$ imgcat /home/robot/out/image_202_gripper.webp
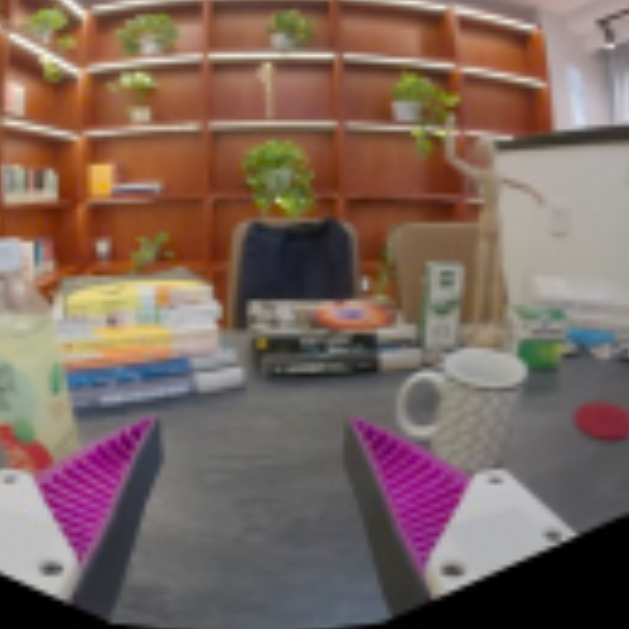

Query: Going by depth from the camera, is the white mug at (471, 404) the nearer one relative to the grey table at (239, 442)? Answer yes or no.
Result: yes
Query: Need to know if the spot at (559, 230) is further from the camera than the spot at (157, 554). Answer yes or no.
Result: yes
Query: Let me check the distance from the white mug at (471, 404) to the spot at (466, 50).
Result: about 2870 mm
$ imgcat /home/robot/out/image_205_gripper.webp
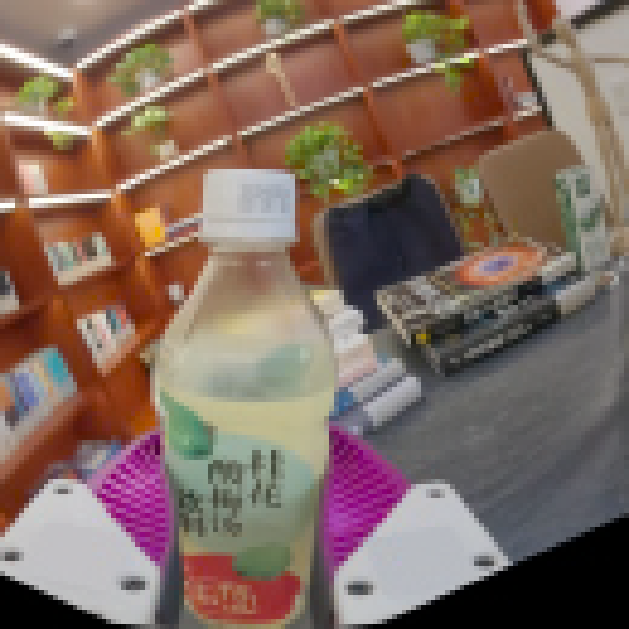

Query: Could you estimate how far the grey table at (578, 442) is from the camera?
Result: about 247 mm
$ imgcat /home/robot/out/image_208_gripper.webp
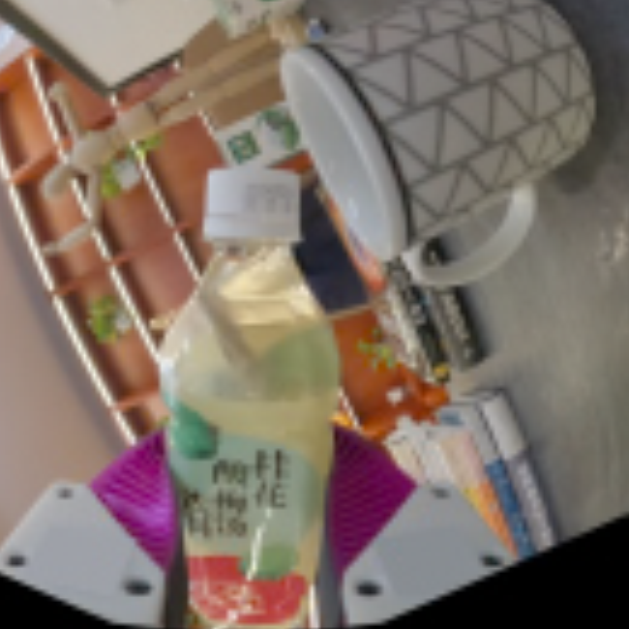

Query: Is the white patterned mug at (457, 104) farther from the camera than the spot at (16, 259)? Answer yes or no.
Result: no
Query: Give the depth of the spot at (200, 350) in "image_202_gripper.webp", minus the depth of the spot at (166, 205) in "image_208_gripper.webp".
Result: -1733 mm
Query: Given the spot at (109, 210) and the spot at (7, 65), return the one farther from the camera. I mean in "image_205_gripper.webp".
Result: the spot at (109, 210)
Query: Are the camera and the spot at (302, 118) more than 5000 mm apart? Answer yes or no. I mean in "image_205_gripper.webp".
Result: no
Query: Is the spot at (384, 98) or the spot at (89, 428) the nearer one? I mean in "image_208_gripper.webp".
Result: the spot at (384, 98)
